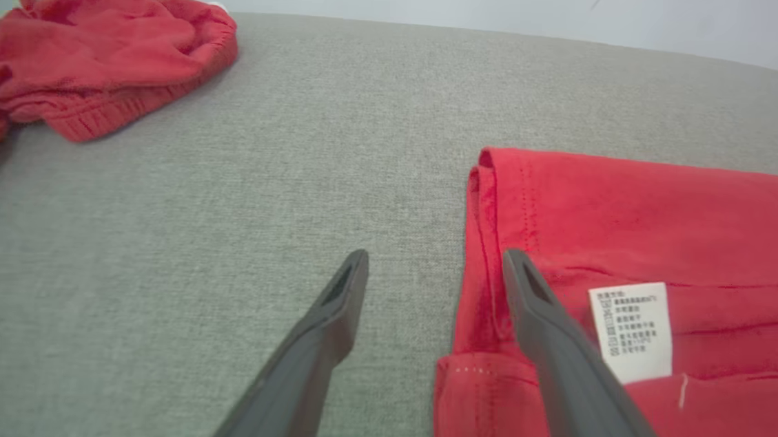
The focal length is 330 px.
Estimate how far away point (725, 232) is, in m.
0.15
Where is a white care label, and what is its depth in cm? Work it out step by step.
Pixel: (632, 317)
Endpoints: (626, 285), (637, 380)
Size in the image = √((637 − 626)² + (380 − 285)²) = 96 px
Actual size ≈ 3.2 cm
Distance = focal length × actual size / size in the image = 330 × 3.2 / 96 = 11.0 cm
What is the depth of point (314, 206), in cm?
15.0
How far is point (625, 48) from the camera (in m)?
0.31
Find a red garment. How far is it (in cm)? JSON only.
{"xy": [754, 240], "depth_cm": 15.4}
